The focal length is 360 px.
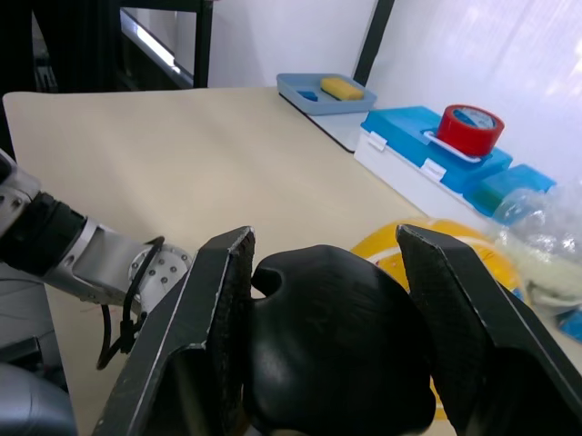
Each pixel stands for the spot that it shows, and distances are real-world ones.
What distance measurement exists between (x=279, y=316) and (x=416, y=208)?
606 millimetres

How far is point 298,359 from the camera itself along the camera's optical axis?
0.07 meters

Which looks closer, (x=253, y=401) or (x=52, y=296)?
(x=253, y=401)

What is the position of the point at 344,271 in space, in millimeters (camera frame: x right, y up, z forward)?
(12, -13, 81)

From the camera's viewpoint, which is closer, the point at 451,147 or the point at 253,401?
the point at 253,401

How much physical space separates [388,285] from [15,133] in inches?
27.03

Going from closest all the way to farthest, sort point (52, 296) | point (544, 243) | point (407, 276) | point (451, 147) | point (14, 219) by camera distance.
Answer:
point (407, 276) < point (14, 219) < point (52, 296) < point (544, 243) < point (451, 147)

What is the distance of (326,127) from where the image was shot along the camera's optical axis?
0.81 m

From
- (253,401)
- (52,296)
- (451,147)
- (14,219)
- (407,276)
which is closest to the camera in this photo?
(253,401)

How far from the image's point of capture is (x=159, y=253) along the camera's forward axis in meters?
0.32

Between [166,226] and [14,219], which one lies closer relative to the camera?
[14,219]

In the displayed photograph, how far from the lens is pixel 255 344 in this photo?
0.229 feet

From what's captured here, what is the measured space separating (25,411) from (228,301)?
0.51 m

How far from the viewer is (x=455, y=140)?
2.032 feet

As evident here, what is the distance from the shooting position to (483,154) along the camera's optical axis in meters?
0.62

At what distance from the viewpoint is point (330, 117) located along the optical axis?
0.86 m

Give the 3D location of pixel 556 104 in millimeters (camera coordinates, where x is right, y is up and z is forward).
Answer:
(577, 236, 757)

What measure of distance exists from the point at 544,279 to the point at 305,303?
1.682 ft

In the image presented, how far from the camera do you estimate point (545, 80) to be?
2.506 ft

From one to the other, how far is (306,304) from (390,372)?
0.068 feet

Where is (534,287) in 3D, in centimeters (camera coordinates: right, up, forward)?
(32.9, -10.1, 47.0)

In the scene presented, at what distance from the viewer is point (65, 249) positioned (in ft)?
0.91

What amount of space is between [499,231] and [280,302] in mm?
522
